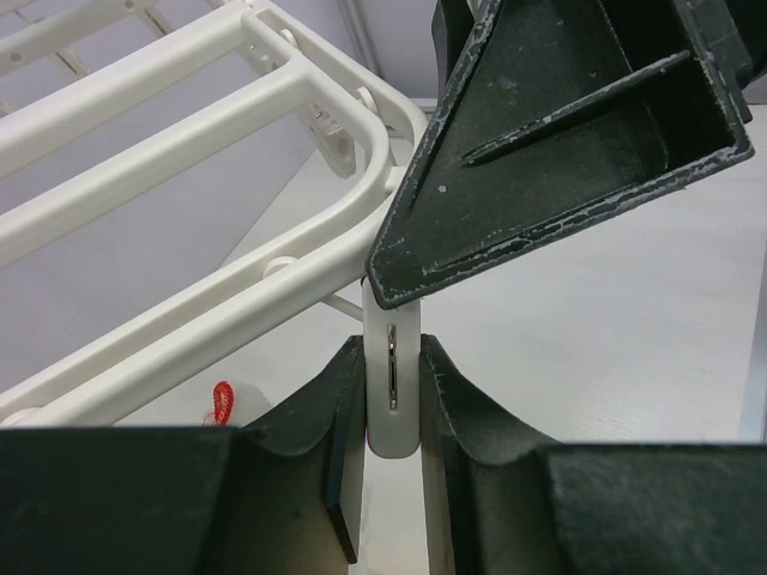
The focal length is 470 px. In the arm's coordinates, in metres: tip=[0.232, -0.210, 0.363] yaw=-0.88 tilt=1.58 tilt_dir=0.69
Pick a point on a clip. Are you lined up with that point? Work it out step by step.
Clip: at (392, 401)
Spot straight below the gripper: (392, 348)
Error right in the picture: about 0.005 m
Error up in the picture: about -0.026 m
Picture right, in the arm's axes = (cos(yaw), sin(yaw)) = (cos(-0.88), sin(-0.88)) = (0.637, -0.771)
Picture up, in the arm's axes = (-sin(yaw), cos(yaw)) = (0.771, 0.637)
Move = error right * picture right + error up * picture up = 0.005 * (0.637, -0.771) + (-0.026) * (0.771, 0.637) = (-0.017, -0.020) m
Target = tip + move = (0.232, -0.210) + (-0.017, -0.020) = (0.215, -0.230) m
Length of the move = sqrt((-0.017)^2 + (-0.020)^2) = 0.026 m
Lined up (within 0.02 m)? 0.026 >= 0.02, so no
